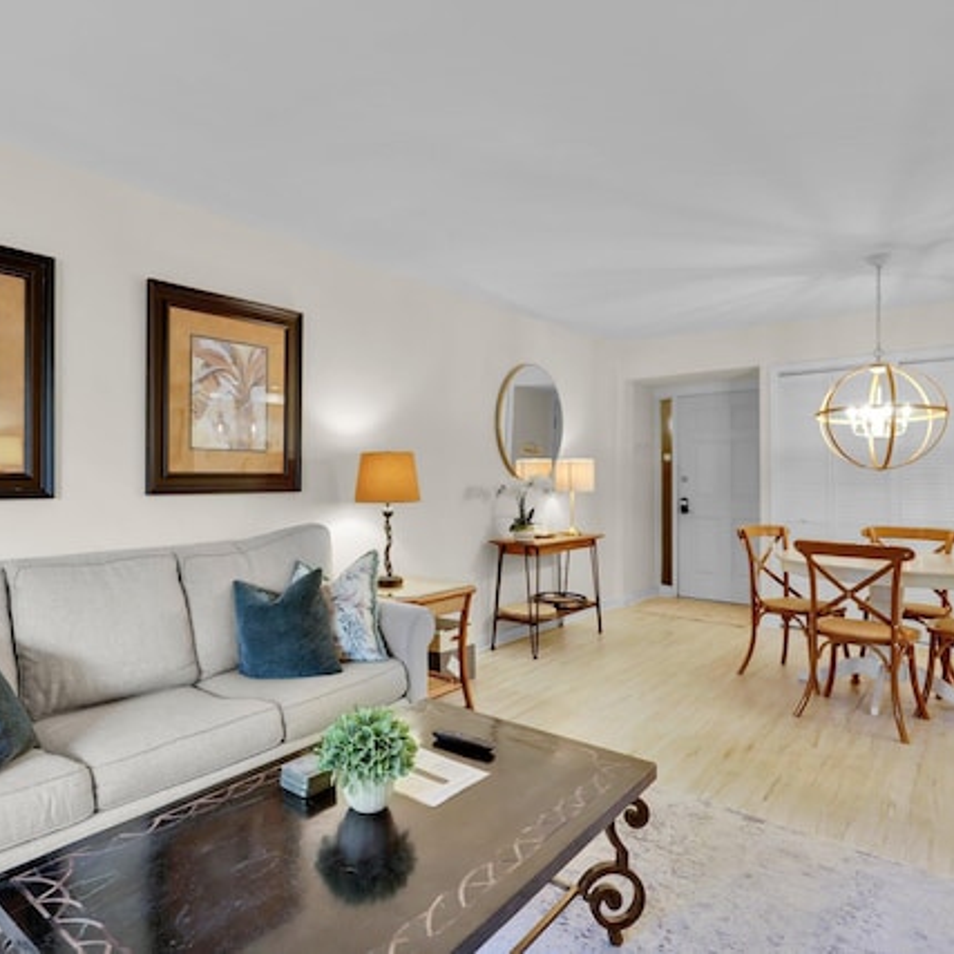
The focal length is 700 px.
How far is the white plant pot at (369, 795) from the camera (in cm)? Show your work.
Edge pixels: (339, 791), (393, 789)
Real size ≈ 12.1 cm
Size in the image = √((393 - 339)² + (791 - 789)²) = 54 px
Depth = focal length · real size / size in the image = 700 · 12.1 / 54 = 156.9 cm
